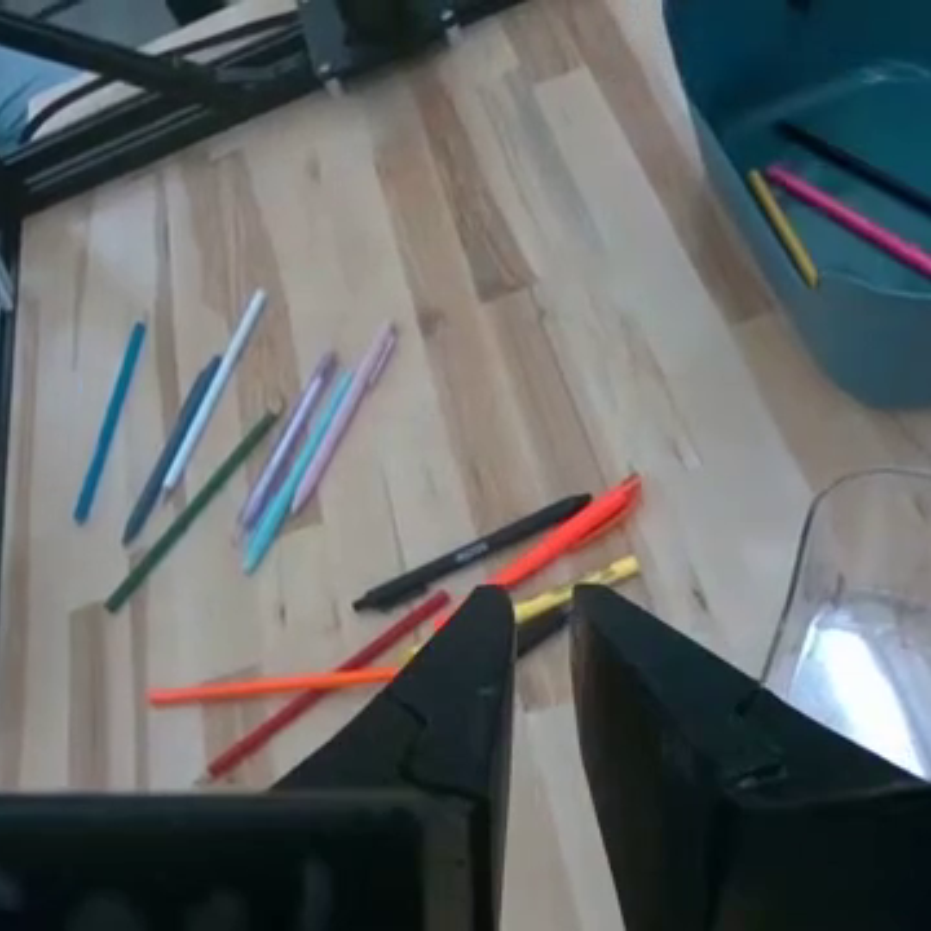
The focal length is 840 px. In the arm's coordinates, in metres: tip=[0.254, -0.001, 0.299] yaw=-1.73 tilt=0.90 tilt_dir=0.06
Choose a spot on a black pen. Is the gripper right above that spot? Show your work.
Black pen: pixel (407, 585)
Where the gripper would land: (667, 845)
Offset right in the image ≈ -0.125 m
Offset up in the image ≈ 0.135 m
Image right, in the arm's axes = (cos(yaw), sin(yaw)) = (cos(-1.73), sin(-1.73)) = (-0.159, -0.987)
Image up, in the arm's axes = (-sin(yaw), cos(yaw)) = (0.987, -0.159)
Move = offset right × image right + offset up × image up = -0.125 × (-0.159, -0.987) + 0.135 × (0.987, -0.159) = (0.153, 0.102) m
New position = tip + move = (0.254, -0.001) + (0.153, 0.102) = (0.407, 0.101) m
Length of the move = √(0.153² + 0.102²) = 0.184 m
Lined up (within 0.02 m)? 0.184 ≥ 0.02, so no
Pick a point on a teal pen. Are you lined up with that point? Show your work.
Teal pen: pixel (275, 515)
Where the gripper would land: (667, 845)
Offset right in the image ≈ -0.212 m
Offset up in the image ≈ 0.190 m
Image right, in the arm's axes = (cos(yaw), sin(yaw)) = (cos(-1.73), sin(-1.73)) = (-0.159, -0.987)
Image up, in the arm's axes = (-sin(yaw), cos(yaw)) = (0.987, -0.159)
Move = offset right × image right + offset up × image up = -0.212 × (-0.159, -0.987) + 0.190 × (0.987, -0.159) = (0.221, 0.179) m
New position = tip + move = (0.254, -0.001) + (0.221, 0.179) = (0.475, 0.178) m
Length of the move = √(0.221² + 0.179²) = 0.284 m
Lined up (within 0.02 m)? 0.284 ≥ 0.02, so no
